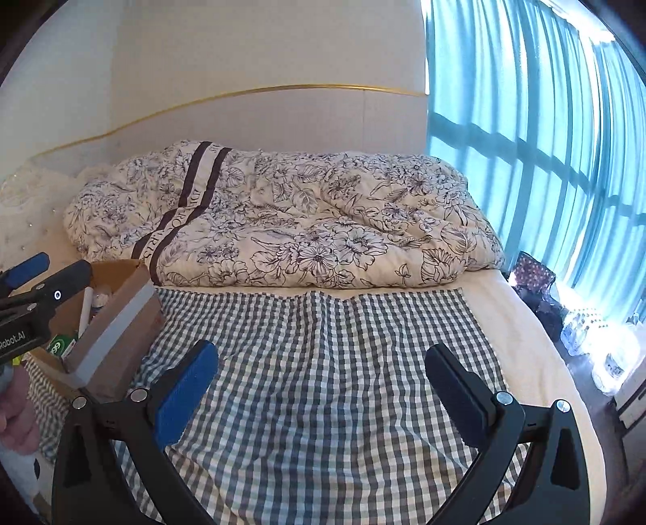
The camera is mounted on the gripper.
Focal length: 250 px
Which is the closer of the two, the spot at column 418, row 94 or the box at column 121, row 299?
the box at column 121, row 299
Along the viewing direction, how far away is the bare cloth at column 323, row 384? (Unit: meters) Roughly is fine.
0.35 meters
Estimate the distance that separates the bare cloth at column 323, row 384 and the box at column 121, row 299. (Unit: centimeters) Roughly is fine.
36 centimeters
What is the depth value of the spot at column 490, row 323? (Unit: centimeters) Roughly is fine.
42 centimeters
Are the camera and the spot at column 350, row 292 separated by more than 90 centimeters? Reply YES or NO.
NO
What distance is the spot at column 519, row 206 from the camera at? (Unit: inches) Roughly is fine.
48 inches
